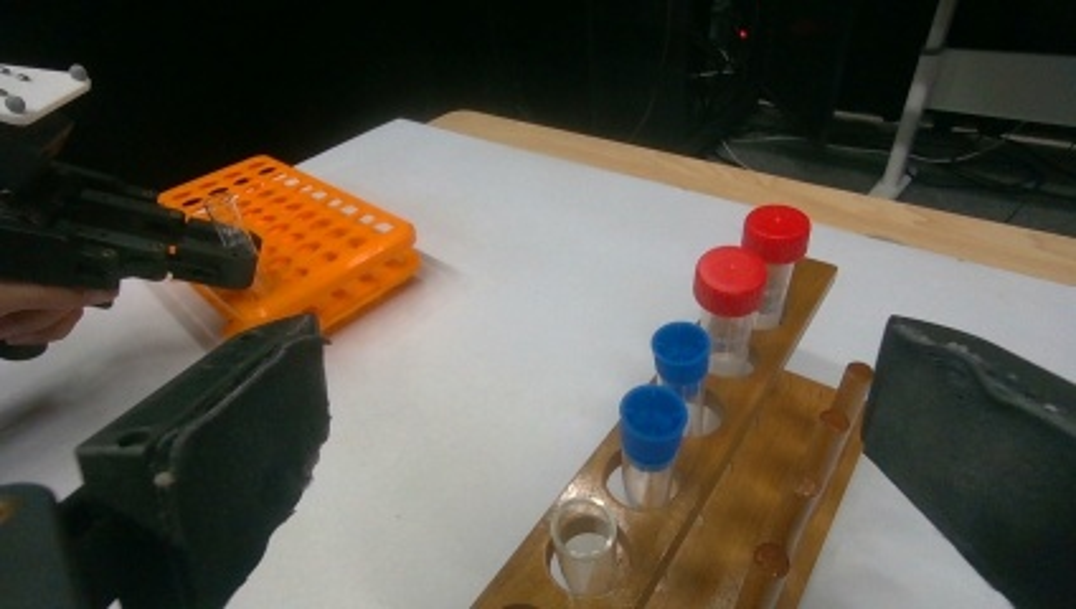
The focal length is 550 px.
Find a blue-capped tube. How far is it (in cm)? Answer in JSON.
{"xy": [650, 404], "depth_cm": 13.7}
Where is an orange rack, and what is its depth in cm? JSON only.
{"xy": [338, 260], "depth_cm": 35.7}
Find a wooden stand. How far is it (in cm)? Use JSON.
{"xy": [719, 551], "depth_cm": 21.3}
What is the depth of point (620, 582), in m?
0.14
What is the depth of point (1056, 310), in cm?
31.3
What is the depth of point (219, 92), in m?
1.02
